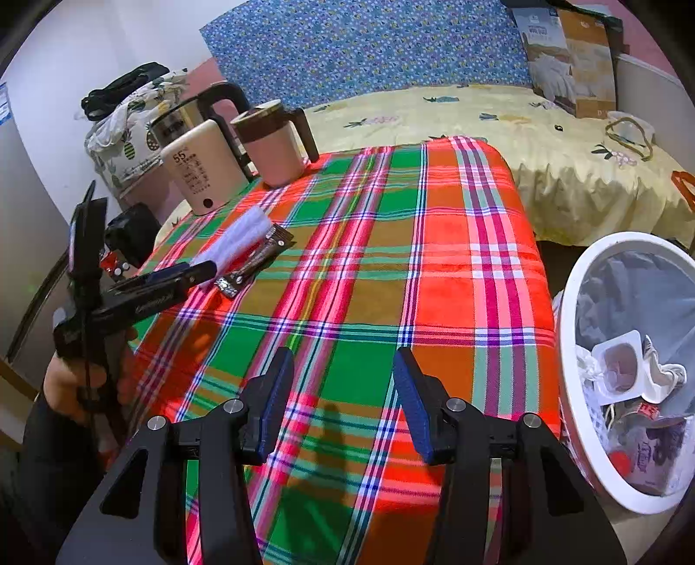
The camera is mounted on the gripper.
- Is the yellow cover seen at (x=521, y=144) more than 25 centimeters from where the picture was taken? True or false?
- true
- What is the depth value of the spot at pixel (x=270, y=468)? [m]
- 0.135 meters
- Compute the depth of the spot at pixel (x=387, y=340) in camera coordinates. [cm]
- 17.4 centimeters
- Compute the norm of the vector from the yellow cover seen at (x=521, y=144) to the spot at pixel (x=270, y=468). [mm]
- 724 millimeters
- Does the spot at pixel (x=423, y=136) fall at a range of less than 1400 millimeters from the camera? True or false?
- true
